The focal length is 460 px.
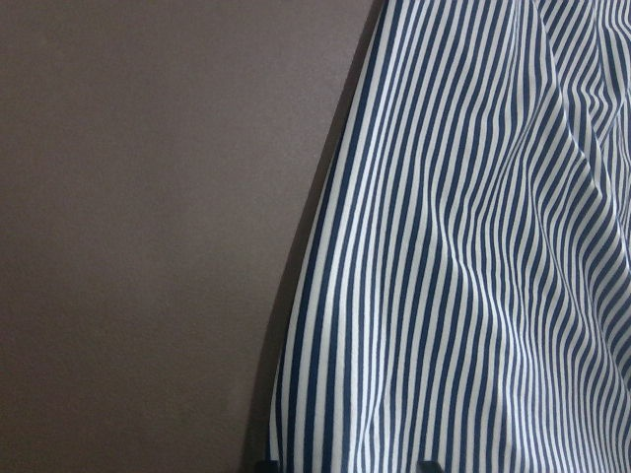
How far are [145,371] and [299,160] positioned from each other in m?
0.093

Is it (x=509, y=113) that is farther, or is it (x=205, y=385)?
(x=509, y=113)

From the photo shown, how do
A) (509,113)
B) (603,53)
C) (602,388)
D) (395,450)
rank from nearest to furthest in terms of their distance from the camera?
(395,450)
(509,113)
(602,388)
(603,53)

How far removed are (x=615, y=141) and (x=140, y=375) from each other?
29.5 centimetres

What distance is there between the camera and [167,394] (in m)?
0.144

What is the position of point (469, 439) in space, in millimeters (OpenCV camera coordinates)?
(66, 87, 197)

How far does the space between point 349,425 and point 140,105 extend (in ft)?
0.420

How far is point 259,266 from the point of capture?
0.165m

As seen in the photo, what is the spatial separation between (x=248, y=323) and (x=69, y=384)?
0.187 feet

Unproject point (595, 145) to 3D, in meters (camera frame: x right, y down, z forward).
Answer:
(0.156, -0.053, 0.256)

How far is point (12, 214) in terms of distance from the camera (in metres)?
0.130

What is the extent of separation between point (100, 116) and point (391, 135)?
0.115 metres

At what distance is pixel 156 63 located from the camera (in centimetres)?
15.5

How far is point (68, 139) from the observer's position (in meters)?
0.139

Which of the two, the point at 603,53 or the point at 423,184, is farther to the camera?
the point at 603,53

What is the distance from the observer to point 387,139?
19.7 centimetres

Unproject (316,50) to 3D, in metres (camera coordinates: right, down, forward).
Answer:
(0.000, -0.077, 0.188)

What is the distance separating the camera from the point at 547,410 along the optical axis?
228 mm

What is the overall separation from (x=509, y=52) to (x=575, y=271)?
12.3 cm

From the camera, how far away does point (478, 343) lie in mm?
203

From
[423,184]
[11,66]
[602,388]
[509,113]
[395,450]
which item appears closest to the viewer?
[11,66]

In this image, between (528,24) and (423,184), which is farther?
(528,24)

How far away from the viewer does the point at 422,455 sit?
0.607ft
